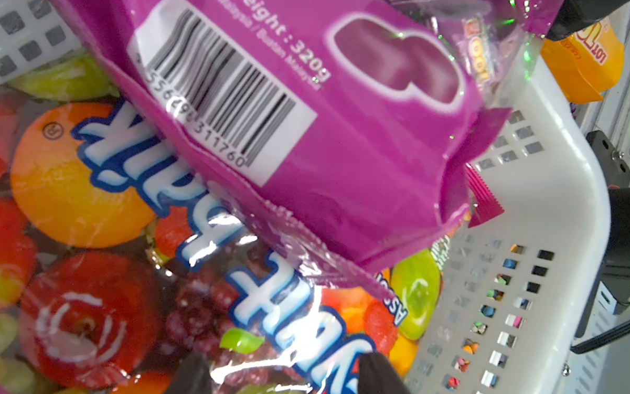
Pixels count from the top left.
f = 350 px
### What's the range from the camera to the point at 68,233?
Estimated at 4 inches.

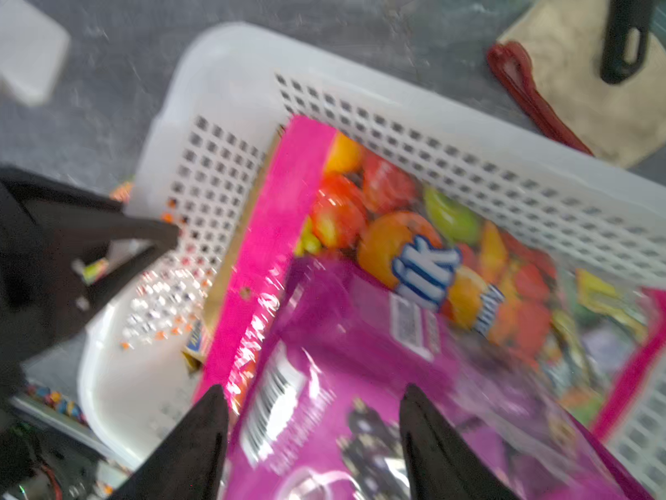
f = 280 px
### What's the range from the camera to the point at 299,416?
Estimated at 5 inches.

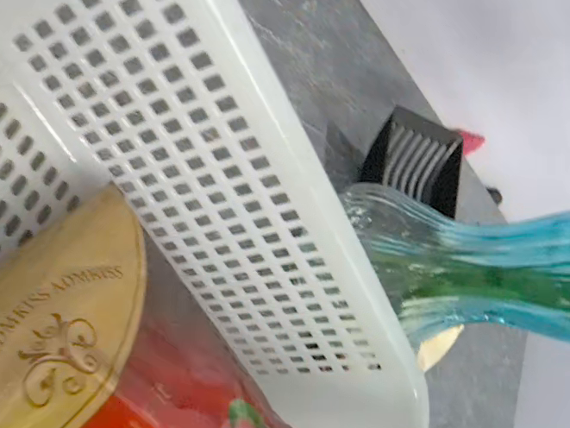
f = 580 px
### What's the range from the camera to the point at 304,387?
Estimated at 16 inches.

